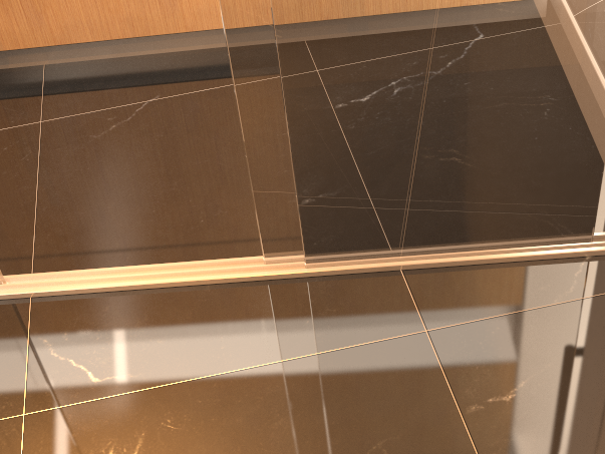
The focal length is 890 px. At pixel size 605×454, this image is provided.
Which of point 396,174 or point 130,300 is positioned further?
point 130,300

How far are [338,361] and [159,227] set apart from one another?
0.76 meters

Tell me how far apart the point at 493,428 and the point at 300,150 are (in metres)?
0.78

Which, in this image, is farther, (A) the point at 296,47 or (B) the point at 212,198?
(B) the point at 212,198

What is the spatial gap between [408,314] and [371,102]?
552mm

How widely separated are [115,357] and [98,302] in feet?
0.72

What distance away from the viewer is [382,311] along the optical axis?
7.42ft

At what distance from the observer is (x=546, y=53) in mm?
1973

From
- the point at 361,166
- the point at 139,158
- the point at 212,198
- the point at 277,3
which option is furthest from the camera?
the point at 139,158

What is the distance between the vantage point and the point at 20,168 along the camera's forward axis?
292cm

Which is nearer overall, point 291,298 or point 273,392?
point 273,392

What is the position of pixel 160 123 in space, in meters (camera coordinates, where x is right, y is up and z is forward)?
(-0.49, 0.35, 3.04)

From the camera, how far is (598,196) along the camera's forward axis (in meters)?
2.23

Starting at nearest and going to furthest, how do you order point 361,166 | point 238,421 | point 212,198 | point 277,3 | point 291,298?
point 277,3, point 238,421, point 361,166, point 291,298, point 212,198

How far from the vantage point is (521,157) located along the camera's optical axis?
215 cm

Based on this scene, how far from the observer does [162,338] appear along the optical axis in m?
2.26

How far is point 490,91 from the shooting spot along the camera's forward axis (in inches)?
80.2

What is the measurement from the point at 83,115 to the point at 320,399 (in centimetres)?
156

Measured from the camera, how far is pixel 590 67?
1997mm

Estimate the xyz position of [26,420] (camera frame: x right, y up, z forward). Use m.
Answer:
(-0.66, -0.46, 2.10)

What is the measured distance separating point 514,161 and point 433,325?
44 centimetres

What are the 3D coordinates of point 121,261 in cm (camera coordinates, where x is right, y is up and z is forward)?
(-51, -10, 251)

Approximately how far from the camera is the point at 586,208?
226cm
